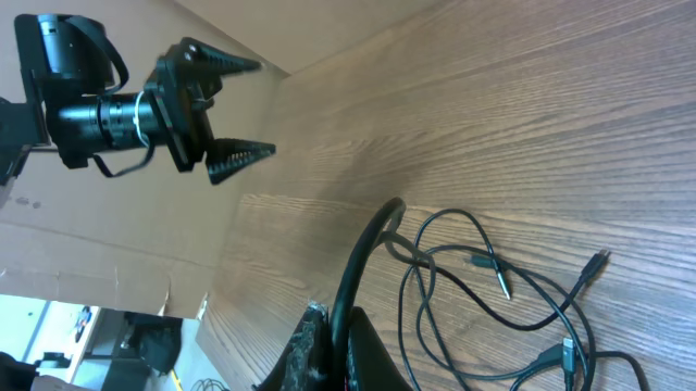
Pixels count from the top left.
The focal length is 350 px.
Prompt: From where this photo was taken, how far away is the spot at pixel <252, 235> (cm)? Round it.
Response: The depth of the spot at pixel <252, 235> is 88 centimetres.

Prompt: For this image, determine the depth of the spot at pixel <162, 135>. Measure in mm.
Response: The depth of the spot at pixel <162, 135> is 339 millimetres.

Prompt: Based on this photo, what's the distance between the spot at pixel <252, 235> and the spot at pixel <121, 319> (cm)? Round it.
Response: Going straight from the spot at pixel <252, 235> to the spot at pixel <121, 319> covers 294 centimetres.

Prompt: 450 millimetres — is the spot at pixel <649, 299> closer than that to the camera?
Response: yes

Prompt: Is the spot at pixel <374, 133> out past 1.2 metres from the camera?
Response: no

